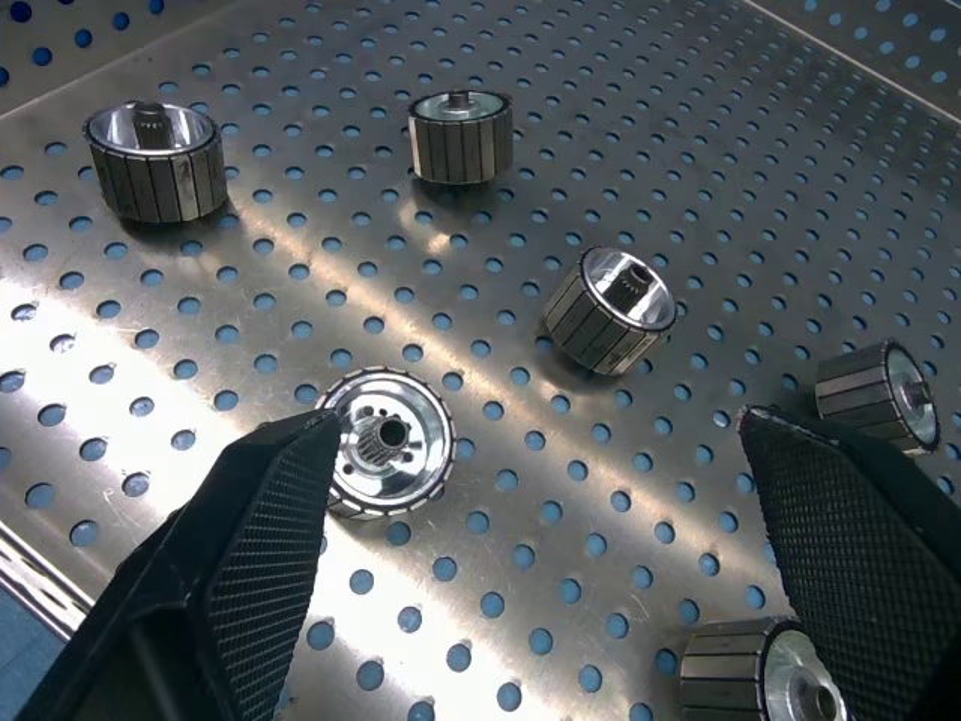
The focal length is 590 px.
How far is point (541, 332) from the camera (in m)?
0.209
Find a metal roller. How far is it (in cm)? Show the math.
Position in the image: (158, 153)
Opposite edges: (149, 103), (162, 222)
Size in pixels = sqrt((162 - 149)^2 + (222 - 103)^2) = 120 px
Real size: about 3.6 cm
Distance = focal length * real size / size in pixels = 590 * 3.6 / 120 = 17.7 cm
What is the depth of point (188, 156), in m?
0.177
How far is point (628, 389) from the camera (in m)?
0.205
